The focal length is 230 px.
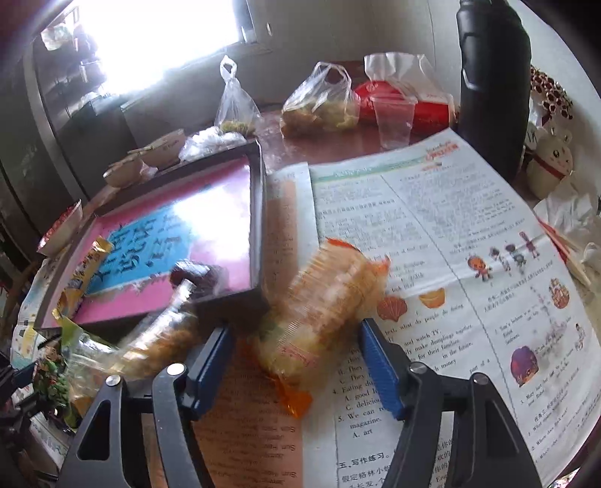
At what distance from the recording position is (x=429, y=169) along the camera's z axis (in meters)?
0.215

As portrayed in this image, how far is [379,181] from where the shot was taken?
0.731ft

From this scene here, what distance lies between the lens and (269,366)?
0.103 meters

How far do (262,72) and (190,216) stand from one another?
1174 millimetres

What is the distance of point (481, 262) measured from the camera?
137 millimetres

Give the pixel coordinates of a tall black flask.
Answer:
[492, 75]

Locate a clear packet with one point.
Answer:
(165,334)

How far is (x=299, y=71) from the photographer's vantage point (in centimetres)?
91.6

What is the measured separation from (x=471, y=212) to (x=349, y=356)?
0.173m

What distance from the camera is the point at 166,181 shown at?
0.274 m

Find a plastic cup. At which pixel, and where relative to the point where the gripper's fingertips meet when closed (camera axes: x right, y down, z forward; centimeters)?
(392, 120), offset (12.7, -22.9, 12.1)

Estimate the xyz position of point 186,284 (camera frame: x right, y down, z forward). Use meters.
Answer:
(-0.063, 0.012, 0.119)

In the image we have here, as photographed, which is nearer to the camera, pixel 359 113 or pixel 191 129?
pixel 359 113

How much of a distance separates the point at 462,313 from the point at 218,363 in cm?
14.3

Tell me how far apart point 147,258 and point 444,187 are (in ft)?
1.004

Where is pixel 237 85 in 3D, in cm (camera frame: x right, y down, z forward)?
(-12.4, -36.3, 35.8)

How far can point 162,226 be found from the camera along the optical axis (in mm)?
222

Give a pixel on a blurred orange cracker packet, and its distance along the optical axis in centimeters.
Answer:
[319, 308], 11.3 centimeters

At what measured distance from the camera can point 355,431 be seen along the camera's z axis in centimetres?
9.0

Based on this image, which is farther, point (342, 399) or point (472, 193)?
point (472, 193)

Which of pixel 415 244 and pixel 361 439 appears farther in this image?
pixel 415 244
